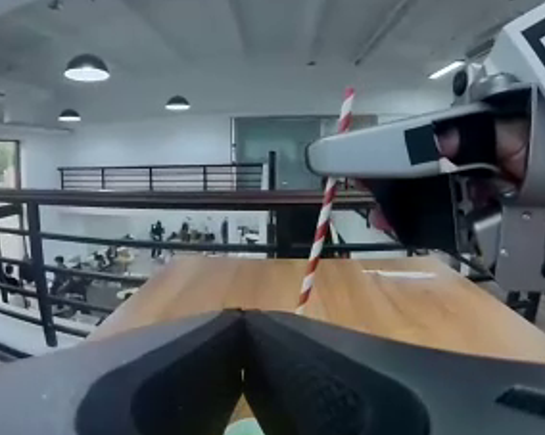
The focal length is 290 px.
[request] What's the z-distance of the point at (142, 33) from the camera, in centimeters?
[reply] About 425.7 centimeters from the camera.
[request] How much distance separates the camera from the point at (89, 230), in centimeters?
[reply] Close to 761.7 centimeters.
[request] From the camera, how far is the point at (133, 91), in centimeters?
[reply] Around 607.9 centimeters.
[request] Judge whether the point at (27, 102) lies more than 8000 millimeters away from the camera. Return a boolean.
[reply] false
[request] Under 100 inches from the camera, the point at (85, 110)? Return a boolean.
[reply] false
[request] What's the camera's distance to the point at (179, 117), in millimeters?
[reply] That's 6400 millimeters.
